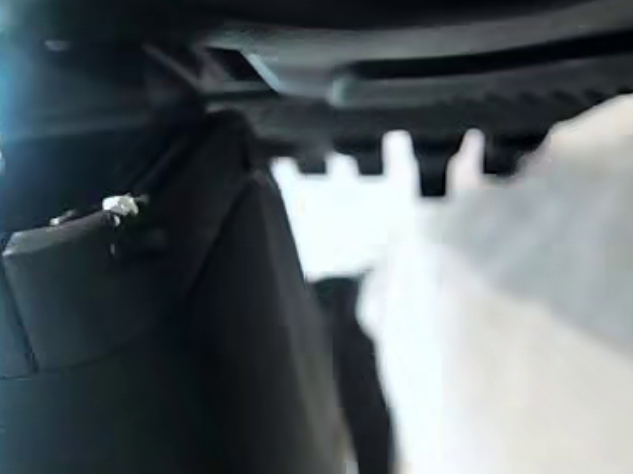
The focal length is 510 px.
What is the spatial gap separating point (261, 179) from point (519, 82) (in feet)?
0.118

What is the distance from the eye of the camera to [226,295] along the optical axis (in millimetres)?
61

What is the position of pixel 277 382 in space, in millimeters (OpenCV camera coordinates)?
(-5, 19, 67)

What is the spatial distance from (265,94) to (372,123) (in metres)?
0.018

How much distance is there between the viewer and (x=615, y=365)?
161 mm

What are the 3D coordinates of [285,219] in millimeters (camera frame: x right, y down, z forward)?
(-4, -3, 76)

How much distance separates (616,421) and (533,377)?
0.029 m

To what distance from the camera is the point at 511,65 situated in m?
0.060

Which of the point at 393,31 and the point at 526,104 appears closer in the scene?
the point at 393,31

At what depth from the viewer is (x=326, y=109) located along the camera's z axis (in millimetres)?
76

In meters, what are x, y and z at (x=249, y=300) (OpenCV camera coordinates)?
(-0.008, 0.008, 0.064)

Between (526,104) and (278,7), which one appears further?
(526,104)

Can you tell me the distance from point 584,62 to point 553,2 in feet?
0.045

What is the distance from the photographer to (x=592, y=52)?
2.30 inches

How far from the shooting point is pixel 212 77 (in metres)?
0.065

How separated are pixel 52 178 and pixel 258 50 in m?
0.027

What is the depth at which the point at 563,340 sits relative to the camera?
0.176 metres

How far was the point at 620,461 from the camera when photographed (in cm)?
14.9

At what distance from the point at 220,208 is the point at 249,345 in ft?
0.056

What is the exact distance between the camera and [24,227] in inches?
2.14
